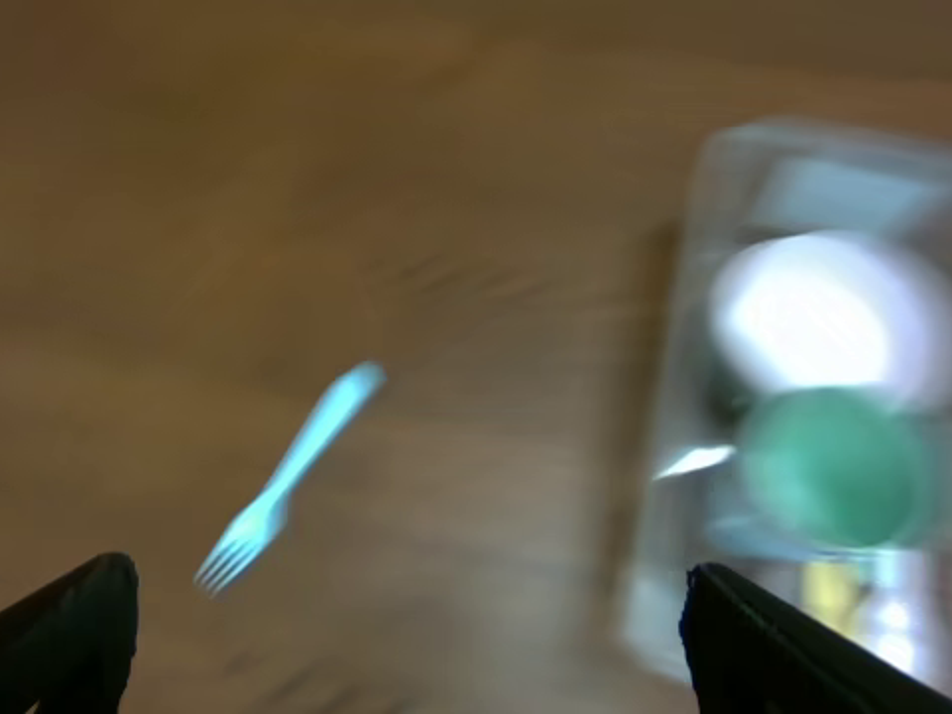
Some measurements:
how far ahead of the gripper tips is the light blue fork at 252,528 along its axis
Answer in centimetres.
24.6 centimetres or so.
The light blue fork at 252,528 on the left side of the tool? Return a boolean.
true
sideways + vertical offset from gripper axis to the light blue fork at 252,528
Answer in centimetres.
Move the gripper 10.3 centimetres left and 20.2 centimetres down.
